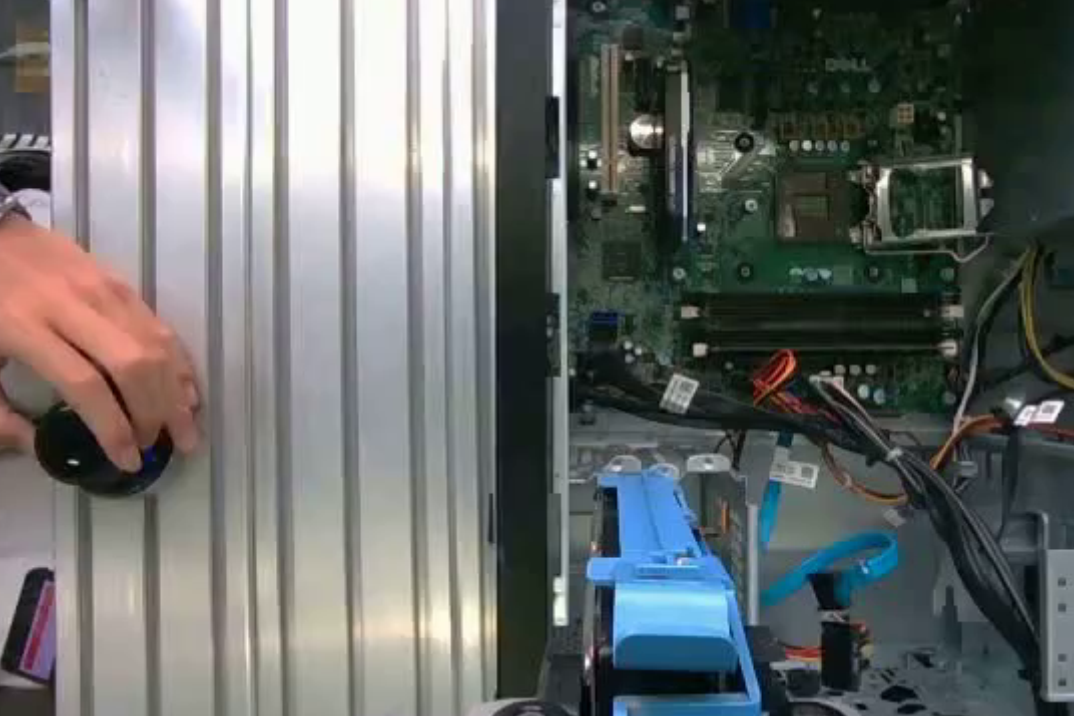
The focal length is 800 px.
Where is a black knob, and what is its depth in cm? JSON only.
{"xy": [73, 458], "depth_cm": 41.9}
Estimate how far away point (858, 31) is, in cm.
46.6
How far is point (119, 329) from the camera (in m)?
0.420
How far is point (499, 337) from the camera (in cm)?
30.0
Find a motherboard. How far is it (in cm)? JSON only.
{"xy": [740, 139], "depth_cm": 46.3}
